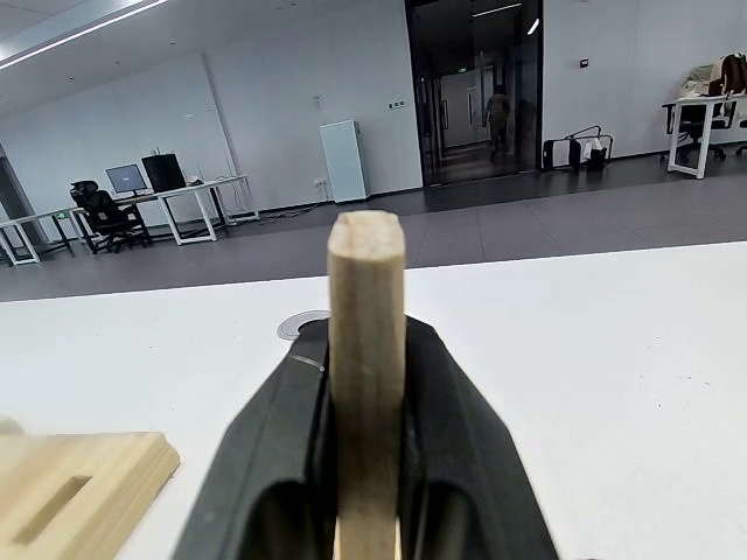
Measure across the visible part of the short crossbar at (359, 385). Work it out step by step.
Actual span ≈ 1.2 cm
Endpoints: (329, 385), (404, 385)
Span in pixels = 404 − 329 = 75 px
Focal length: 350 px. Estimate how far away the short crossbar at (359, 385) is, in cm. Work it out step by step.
Depth = focal length × actual span ÷ span in pixels = 350 × 1.2 ÷ 75 = 5.6 cm
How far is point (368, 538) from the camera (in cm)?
6.5
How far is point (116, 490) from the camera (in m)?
0.170
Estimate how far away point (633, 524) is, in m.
0.142
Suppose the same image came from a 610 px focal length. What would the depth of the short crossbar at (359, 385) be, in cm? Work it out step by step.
Depth = focal length × actual span ÷ span in pixels = 610 × 1.2 ÷ 75 = 9.8 cm
